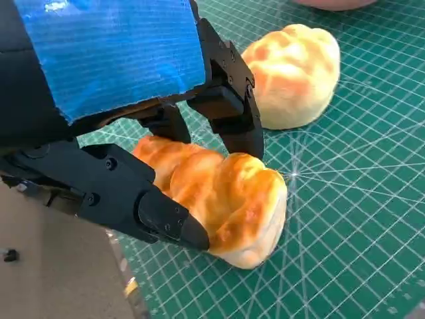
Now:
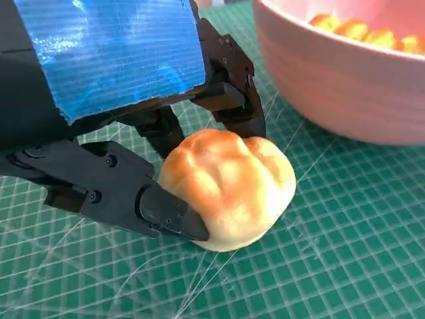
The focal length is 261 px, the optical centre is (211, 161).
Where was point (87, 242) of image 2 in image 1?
hidden
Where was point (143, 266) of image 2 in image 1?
hidden
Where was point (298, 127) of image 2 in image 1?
hidden
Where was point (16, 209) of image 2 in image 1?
hidden
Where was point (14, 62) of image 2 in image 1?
on the gripper
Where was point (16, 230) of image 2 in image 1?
hidden
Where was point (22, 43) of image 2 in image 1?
on the gripper
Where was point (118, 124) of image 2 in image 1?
hidden
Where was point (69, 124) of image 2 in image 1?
on the gripper
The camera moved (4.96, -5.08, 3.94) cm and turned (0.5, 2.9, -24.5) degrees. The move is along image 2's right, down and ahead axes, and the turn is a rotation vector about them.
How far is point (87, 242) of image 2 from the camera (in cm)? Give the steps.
Match in image 1: hidden, so can't triangulate
Estimated depth ≈ 16.3 cm
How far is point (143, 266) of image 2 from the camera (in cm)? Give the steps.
Match in image 1: hidden, so can't triangulate
Estimated depth ≈ 15.3 cm
